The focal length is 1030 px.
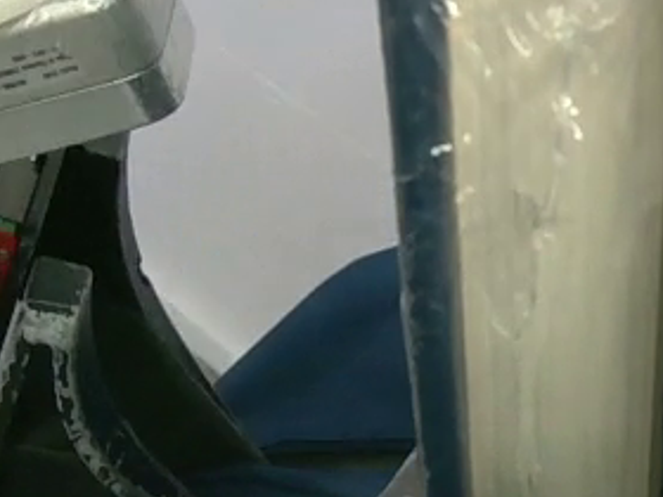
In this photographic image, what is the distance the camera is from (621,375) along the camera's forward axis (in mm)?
70

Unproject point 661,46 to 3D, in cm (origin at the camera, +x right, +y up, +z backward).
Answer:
(2.0, 1.3, -6.1)

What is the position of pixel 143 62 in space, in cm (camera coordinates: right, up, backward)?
(-3.1, 3.2, -19.2)

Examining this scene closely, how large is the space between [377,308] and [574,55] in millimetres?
273

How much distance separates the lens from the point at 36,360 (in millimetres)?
229

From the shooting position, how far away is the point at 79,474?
0.241 m

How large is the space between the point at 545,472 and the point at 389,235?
65.1cm

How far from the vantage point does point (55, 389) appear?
0.232 metres

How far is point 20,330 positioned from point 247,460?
91mm

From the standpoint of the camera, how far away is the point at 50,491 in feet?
0.795

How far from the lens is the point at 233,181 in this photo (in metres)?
0.818

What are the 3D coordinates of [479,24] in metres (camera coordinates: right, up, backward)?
(0.009, 0.013, -0.062)

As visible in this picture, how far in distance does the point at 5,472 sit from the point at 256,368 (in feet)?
0.382

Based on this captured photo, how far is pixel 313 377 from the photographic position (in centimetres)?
33.4

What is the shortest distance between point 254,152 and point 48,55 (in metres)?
0.601

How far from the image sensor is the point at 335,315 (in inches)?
13.33

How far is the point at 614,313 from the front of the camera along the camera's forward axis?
6.8 centimetres
